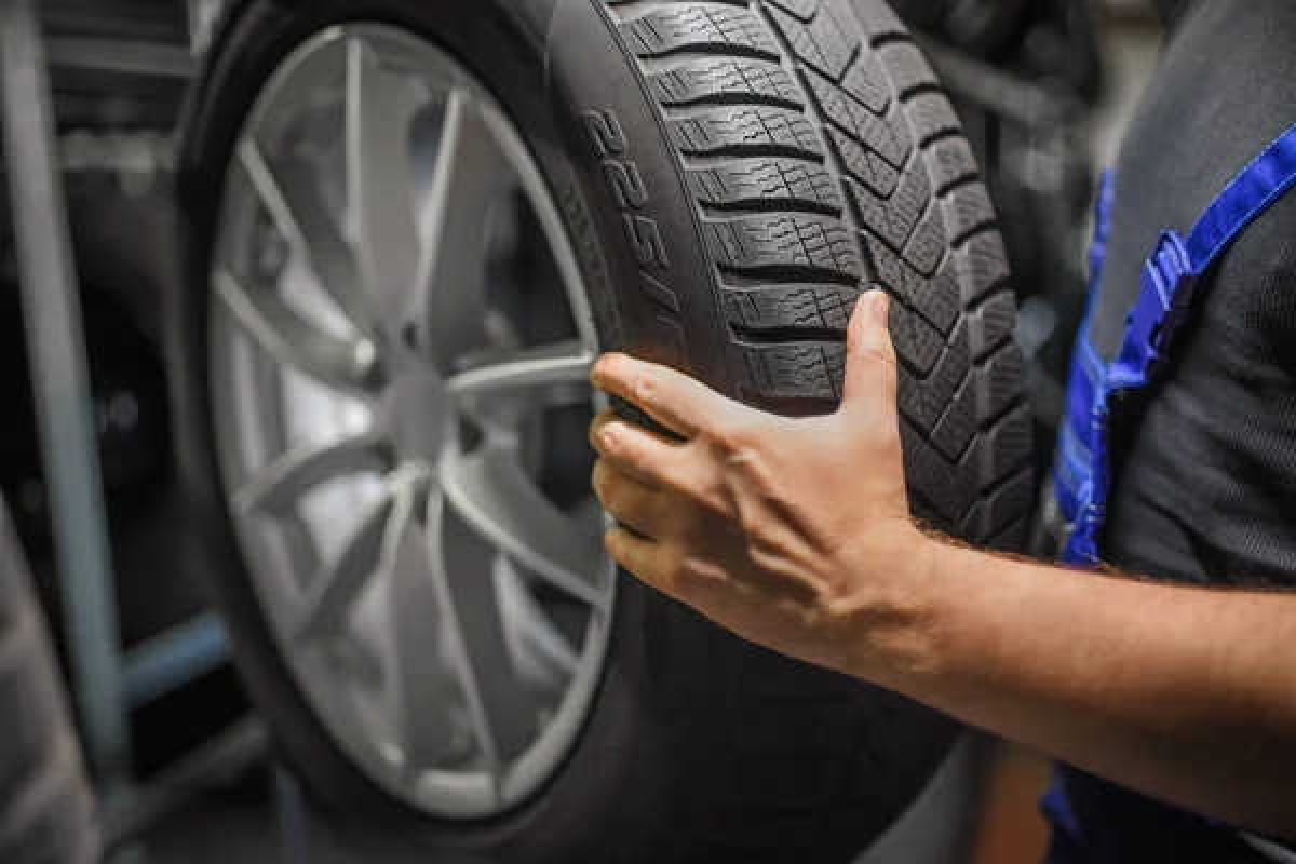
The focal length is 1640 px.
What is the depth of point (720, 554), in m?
0.691
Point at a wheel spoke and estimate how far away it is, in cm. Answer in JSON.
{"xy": [381, 180], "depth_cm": 94.0}
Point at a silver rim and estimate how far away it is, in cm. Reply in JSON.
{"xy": [411, 420], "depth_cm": 94.5}
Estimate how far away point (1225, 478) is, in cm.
74.5
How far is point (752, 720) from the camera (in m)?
0.756
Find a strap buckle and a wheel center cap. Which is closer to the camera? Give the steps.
Strap buckle: at (1163, 297), depth: about 74.4 cm
Wheel center cap: at (420, 415), depth: about 94.2 cm
Comparison: 74.4 < 94.2
Answer: strap buckle
